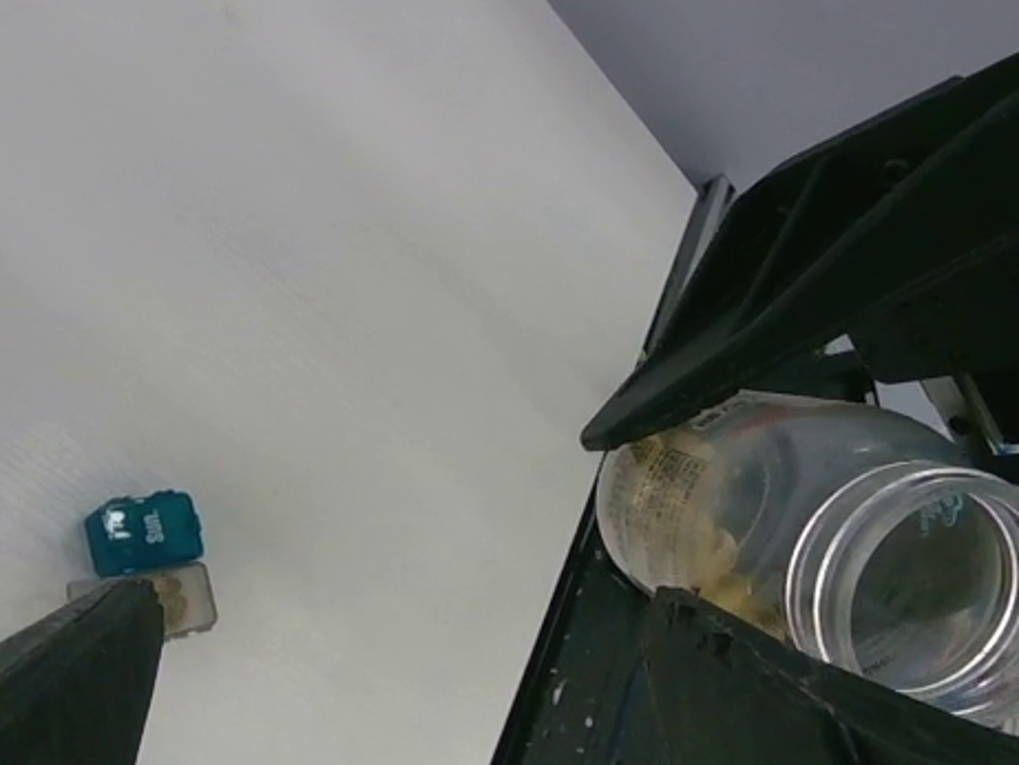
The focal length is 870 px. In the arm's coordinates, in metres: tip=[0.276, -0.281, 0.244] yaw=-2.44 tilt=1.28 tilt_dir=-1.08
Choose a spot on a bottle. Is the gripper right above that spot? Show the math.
Bottle: at (832, 522)
Where the gripper would land: (45, 704)
Error right in the picture ≈ 0.041 m
Error up in the picture ≈ 0.007 m
Picture right, in the arm's axes = (cos(yaw), sin(yaw)) = (cos(-2.44), sin(-2.44)) = (-0.764, -0.645)
Picture up, in the arm's axes = (-sin(yaw), cos(yaw)) = (0.645, -0.764)
Move = error right × picture right + error up × picture up = 0.041 × (-0.764, -0.645) + 0.007 × (0.645, -0.764) = (-0.027, -0.032) m
Goal = tip + move = (0.276, -0.281) + (-0.027, -0.032) = (0.249, -0.313) m
Distance to move = √((-0.027)² + (-0.032)²) = 0.042 m
Lined up (within 0.02 m)? 0.042 ≥ 0.02, so no
